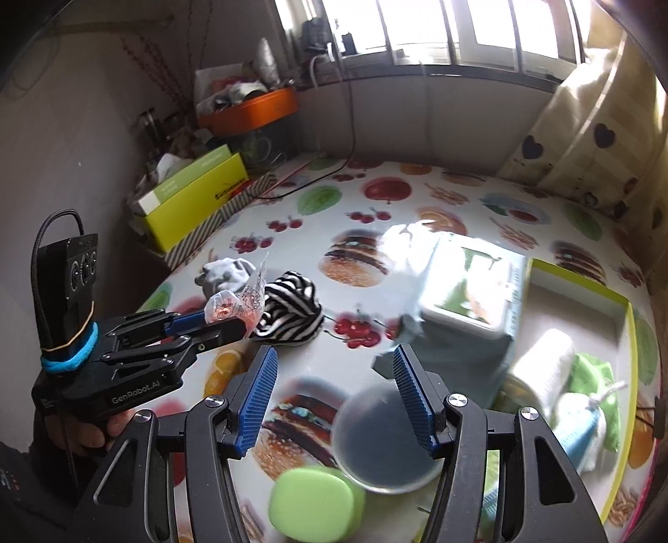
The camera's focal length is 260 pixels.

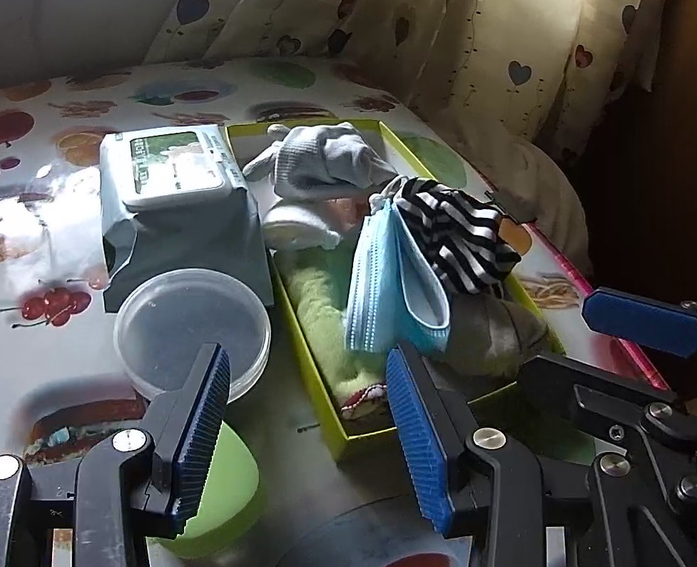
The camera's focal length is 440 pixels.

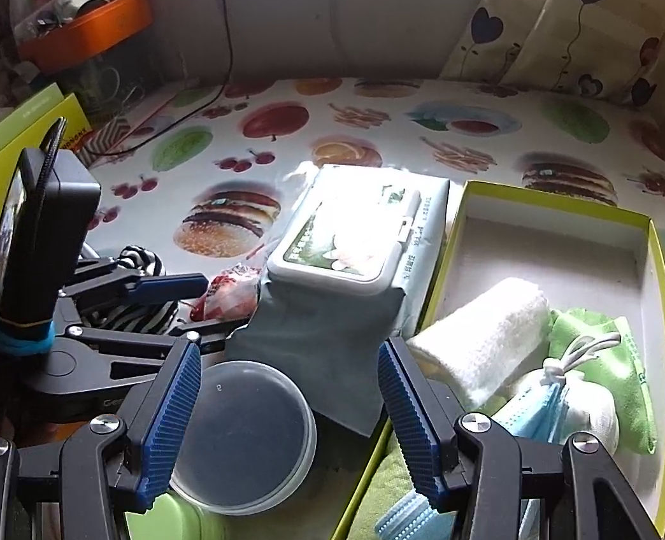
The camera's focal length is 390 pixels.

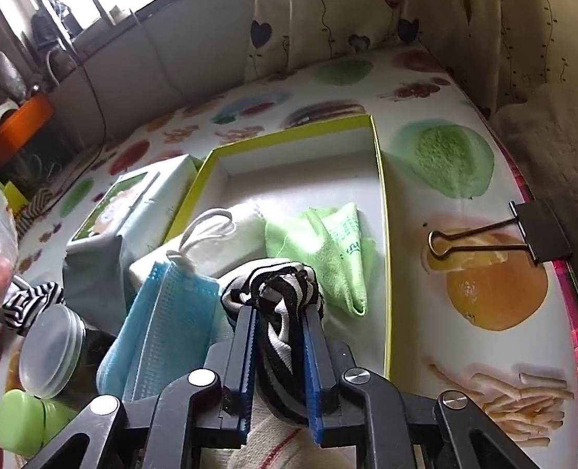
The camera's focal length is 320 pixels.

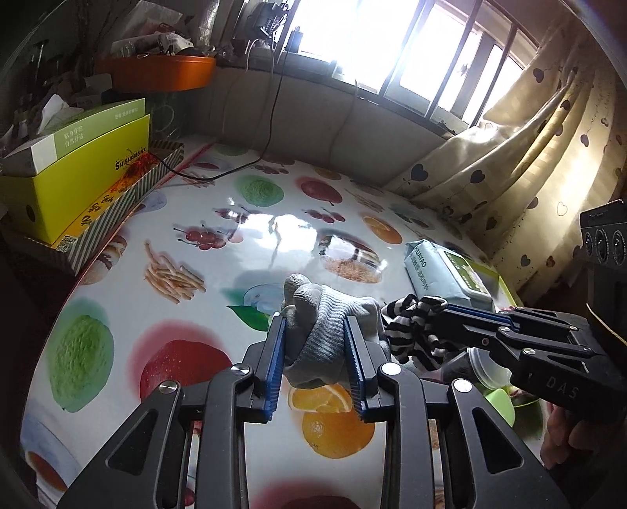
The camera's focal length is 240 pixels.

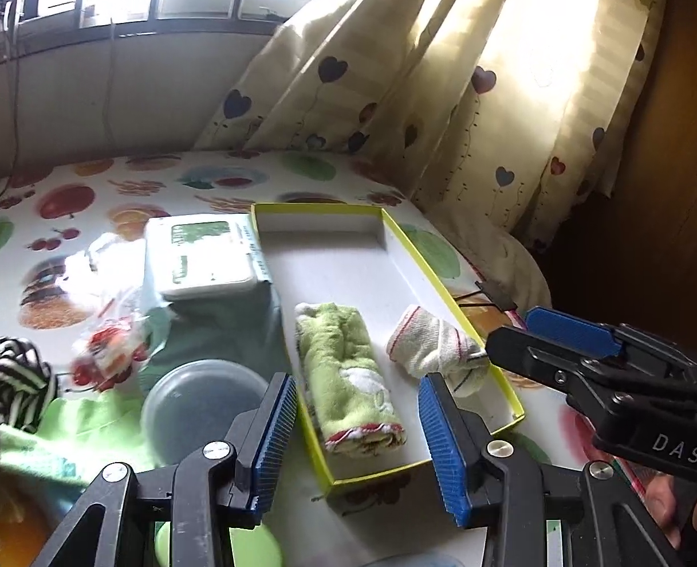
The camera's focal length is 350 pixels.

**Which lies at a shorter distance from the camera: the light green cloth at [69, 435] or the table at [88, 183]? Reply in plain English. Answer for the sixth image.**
the light green cloth

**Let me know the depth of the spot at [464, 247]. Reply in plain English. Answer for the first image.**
It's about 20.5 centimeters away.

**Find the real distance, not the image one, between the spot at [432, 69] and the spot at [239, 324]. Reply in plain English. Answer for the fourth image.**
About 38.4 centimeters.

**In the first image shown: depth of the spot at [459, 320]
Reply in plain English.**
I'd estimate 15.2 centimeters.

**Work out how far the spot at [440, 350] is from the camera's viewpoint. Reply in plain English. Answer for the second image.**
It's roughly 22.2 centimeters from the lens.

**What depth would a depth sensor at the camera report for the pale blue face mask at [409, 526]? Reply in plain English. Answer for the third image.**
Its depth is about 11.5 centimeters.

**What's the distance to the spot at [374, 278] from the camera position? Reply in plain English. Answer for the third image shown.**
Looks like 18.0 centimeters.

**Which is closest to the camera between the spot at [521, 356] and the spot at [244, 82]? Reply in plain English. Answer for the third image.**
The spot at [521, 356] is nearer.

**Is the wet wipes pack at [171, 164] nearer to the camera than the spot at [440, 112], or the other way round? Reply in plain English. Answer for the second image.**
The wet wipes pack at [171, 164].

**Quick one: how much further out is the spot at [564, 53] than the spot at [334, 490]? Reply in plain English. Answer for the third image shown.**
That's about 17.8 centimeters.

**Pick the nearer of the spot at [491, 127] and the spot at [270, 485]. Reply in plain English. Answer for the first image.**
That's the spot at [270, 485].

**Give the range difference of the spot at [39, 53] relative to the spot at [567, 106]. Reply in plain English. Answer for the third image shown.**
10.2 centimeters farther.

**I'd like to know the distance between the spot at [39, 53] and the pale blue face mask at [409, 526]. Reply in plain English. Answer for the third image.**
About 83.5 centimeters, straight-line.

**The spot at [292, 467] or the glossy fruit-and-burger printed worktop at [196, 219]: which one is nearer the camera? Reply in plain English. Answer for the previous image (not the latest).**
The spot at [292, 467] is nearer the lens.

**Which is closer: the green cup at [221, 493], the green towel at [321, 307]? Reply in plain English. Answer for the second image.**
The green cup sits closer.

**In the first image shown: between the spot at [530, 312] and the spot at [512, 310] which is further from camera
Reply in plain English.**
The spot at [530, 312] lies farther out.

